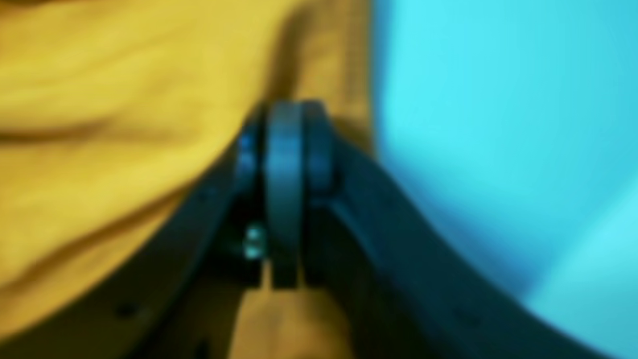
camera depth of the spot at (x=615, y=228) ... 15.4 cm
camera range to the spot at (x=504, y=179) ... 14.6 cm
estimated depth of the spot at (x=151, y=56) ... 12.3 cm
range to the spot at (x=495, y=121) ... 14.4 cm
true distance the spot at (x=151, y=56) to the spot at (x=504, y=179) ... 11.6 cm
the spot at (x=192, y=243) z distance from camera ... 6.9 cm
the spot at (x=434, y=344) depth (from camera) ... 5.6 cm
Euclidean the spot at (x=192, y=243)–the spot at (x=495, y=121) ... 11.0 cm
